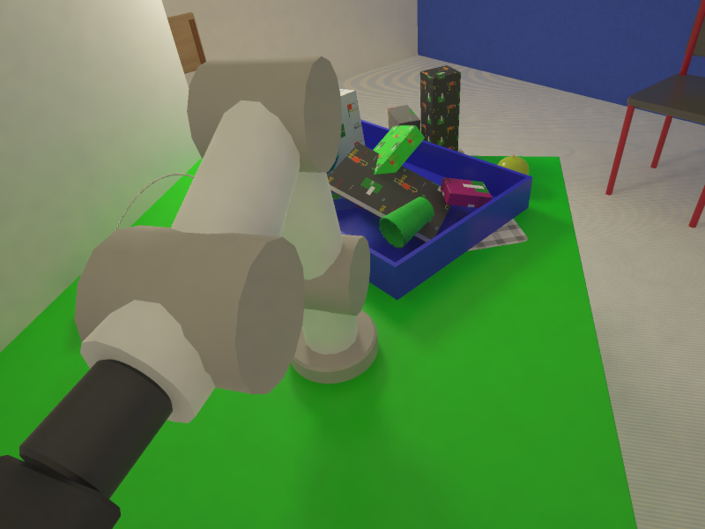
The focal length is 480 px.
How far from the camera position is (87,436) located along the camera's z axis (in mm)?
255

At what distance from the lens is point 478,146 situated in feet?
9.259

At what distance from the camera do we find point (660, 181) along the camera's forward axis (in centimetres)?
233.0

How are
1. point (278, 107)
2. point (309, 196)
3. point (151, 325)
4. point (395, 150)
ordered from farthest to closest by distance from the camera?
1. point (395, 150)
2. point (309, 196)
3. point (278, 107)
4. point (151, 325)

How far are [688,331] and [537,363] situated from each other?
4.021 ft

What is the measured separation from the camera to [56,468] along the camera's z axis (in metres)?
0.244

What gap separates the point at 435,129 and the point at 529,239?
16.05 inches

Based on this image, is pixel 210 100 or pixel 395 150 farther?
pixel 395 150

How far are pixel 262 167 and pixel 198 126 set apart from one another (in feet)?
0.363

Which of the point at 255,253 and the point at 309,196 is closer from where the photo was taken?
the point at 255,253

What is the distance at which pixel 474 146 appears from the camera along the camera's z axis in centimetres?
282.7

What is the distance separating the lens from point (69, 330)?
0.874 meters

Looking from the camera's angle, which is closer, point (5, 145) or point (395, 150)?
point (5, 145)

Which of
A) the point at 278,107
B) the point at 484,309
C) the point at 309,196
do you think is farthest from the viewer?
the point at 484,309

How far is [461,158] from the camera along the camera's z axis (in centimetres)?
110.1

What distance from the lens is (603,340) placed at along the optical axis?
1597mm

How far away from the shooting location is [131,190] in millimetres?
1141

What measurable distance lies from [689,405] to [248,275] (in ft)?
5.108

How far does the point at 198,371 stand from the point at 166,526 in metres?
0.398

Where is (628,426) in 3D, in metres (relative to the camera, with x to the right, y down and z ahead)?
(0.780, 0.456, 1.350)

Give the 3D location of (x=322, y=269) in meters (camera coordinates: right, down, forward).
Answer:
(-0.038, 0.006, 0.610)

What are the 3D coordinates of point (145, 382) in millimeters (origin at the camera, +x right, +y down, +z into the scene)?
(-122, 69, 282)

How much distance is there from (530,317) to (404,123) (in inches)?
27.51
